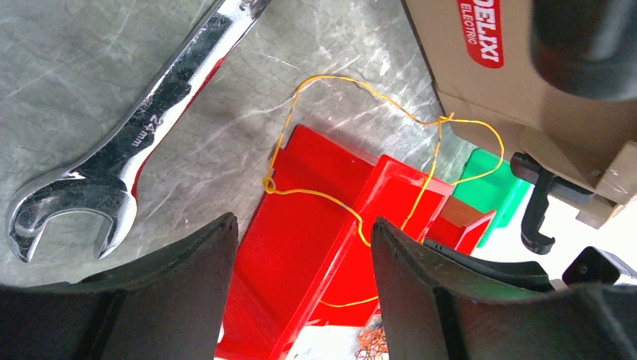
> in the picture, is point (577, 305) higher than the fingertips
No.
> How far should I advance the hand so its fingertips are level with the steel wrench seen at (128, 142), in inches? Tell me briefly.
0.9 in along the approach axis.
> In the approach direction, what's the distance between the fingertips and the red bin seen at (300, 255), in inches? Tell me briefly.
The red bin seen at (300, 255): 0.3 in.
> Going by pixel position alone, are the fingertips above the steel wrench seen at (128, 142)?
No.
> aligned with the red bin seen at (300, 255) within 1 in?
No.
